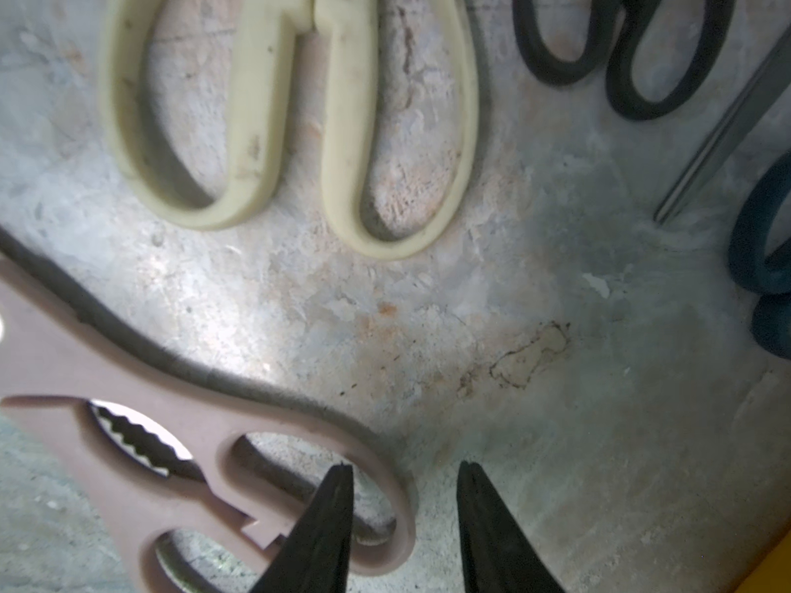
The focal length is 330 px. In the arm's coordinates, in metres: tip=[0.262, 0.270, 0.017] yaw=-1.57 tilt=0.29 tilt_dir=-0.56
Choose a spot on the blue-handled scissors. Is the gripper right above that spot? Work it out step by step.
Blue-handled scissors: pixel (774, 275)
Where the gripper would land: (393, 446)
Error right in the image ~ 0.127 m
Error up in the image ~ 0.052 m
Image right, in the arm's axes = (cos(yaw), sin(yaw)) = (cos(-1.57), sin(-1.57)) = (0.001, -1.000)
Image up, in the arm's axes = (-sin(yaw), cos(yaw)) = (1.000, 0.001)
Move = error right * image right + error up * image up = 0.127 * (0.001, -1.000) + 0.052 * (1.000, 0.001) = (0.052, -0.127) m
Target = tip + move = (0.262, 0.270) + (0.052, -0.127) = (0.314, 0.143) m
Distance to move = sqrt(0.052**2 + (-0.127)**2) = 0.137 m
Lined up (within 0.02 m)? 0.137 >= 0.02, so no
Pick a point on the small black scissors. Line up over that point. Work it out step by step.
Small black scissors: pixel (553, 70)
Where the gripper would land: (393, 446)
Error right in the image ~ 0.042 m
Error up in the image ~ 0.105 m
Image right, in the arm's axes = (cos(yaw), sin(yaw)) = (cos(-1.57), sin(-1.57)) = (0.001, -1.000)
Image up, in the arm's axes = (-sin(yaw), cos(yaw)) = (1.000, 0.001)
Move = error right * image right + error up * image up = 0.042 * (0.001, -1.000) + 0.105 * (1.000, 0.001) = (0.105, -0.042) m
Target = tip + move = (0.262, 0.270) + (0.105, -0.042) = (0.367, 0.228) m
Distance to move = sqrt(0.105**2 + (-0.042)**2) = 0.113 m
Lined up already (within 0.02 m)? 0.113 >= 0.02, so no
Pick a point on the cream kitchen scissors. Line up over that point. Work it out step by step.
Cream kitchen scissors: pixel (273, 21)
Where the gripper would land: (393, 446)
Error right in the image ~ -0.029 m
Error up in the image ~ 0.110 m
Image right, in the arm's axes = (cos(yaw), sin(yaw)) = (cos(-1.57), sin(-1.57)) = (0.001, -1.000)
Image up, in the arm's axes = (-sin(yaw), cos(yaw)) = (1.000, 0.001)
Move = error right * image right + error up * image up = -0.029 * (0.001, -1.000) + 0.110 * (1.000, 0.001) = (0.110, 0.029) m
Target = tip + move = (0.262, 0.270) + (0.110, 0.029) = (0.372, 0.299) m
Distance to move = sqrt(0.110**2 + 0.029**2) = 0.114 m
Lined up already (within 0.02 m)? 0.114 >= 0.02, so no
